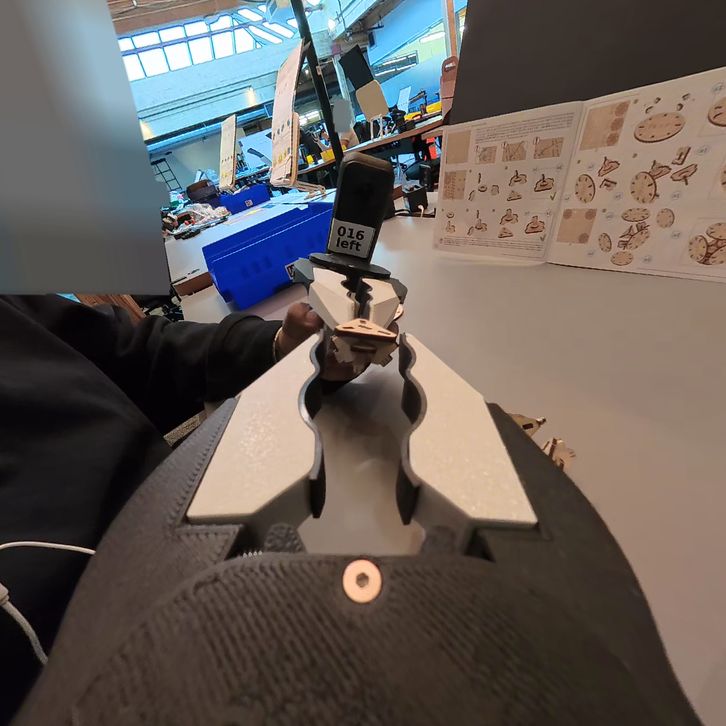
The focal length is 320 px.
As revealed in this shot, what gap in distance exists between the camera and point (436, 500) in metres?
0.067

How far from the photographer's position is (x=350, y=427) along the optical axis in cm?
28.8

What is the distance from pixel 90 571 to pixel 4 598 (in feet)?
0.579

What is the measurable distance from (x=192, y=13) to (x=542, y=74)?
686.5cm

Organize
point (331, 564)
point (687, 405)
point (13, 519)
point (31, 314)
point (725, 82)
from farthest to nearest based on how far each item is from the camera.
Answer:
point (31, 314) → point (725, 82) → point (687, 405) → point (13, 519) → point (331, 564)

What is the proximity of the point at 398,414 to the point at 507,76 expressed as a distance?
0.479m

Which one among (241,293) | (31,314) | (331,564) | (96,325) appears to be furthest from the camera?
(241,293)

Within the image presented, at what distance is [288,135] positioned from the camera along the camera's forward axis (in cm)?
123.1

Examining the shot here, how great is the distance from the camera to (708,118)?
0.276m

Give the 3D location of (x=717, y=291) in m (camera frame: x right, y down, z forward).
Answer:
(0.321, -0.065, 0.284)

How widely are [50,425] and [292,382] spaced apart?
0.884ft

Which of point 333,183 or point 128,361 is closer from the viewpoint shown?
point 128,361

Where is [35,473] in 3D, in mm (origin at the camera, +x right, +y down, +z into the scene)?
(-220, 74, 213)

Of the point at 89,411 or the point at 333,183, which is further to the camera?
the point at 333,183

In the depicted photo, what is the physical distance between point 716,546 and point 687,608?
0.120 ft

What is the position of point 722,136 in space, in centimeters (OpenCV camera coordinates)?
(31.2, -19.6, 27.2)

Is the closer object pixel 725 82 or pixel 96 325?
pixel 725 82

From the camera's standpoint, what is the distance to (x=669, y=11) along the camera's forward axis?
293 millimetres

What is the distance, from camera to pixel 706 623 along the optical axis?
13.5cm

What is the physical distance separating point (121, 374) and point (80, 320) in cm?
7.3

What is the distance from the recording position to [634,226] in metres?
0.332

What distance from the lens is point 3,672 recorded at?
14.7 centimetres

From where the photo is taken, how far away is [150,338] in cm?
40.5
